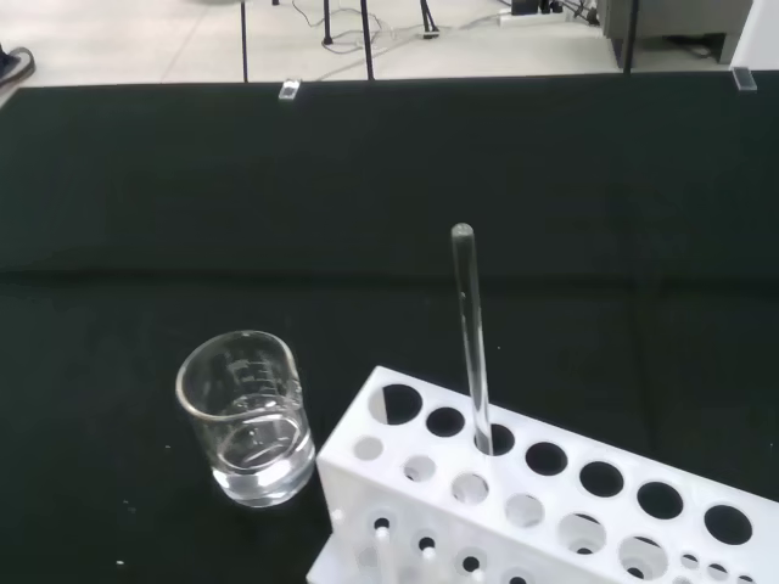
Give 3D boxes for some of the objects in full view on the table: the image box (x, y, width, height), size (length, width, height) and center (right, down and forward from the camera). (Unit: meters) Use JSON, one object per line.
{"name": "clear glass beaker", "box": [176, 331, 139, 176], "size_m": [0.066, 0.065, 0.098], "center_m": [-0.085, 0.081, 0.462]}

